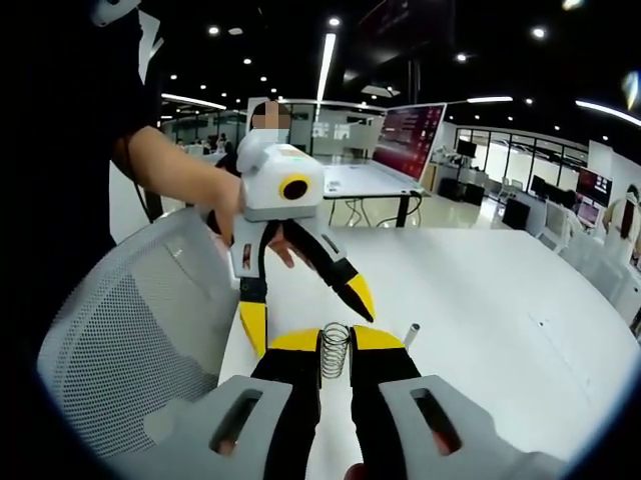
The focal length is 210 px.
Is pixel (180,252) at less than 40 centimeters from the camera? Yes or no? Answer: yes
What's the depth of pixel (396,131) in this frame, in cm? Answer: Approximately 61.7 centimeters.
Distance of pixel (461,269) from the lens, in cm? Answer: It's 45.3 centimeters away.
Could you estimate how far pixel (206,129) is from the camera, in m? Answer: The camera is 4.682 meters from pixel (206,129).
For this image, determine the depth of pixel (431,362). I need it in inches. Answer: Maybe 9.1 inches.
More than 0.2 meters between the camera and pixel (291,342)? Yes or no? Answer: no
